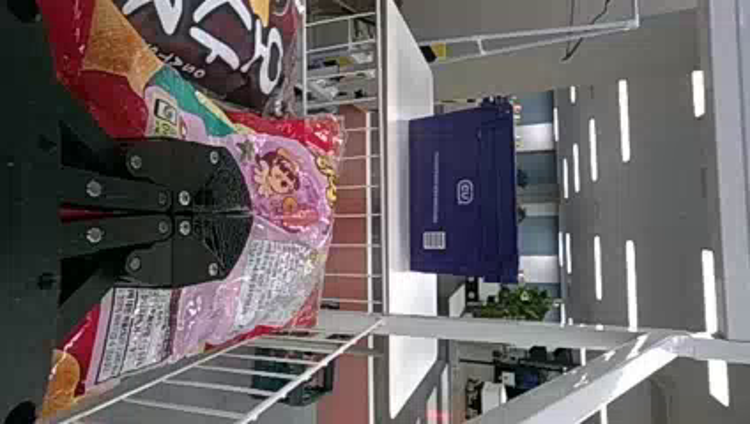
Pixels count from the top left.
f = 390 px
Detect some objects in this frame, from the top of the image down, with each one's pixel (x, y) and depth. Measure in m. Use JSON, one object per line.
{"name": "black snack bag", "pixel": [241, 52], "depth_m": 0.255}
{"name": "dark blue box", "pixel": [462, 165], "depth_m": 1.168}
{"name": "green plant", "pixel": [522, 302], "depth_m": 7.926}

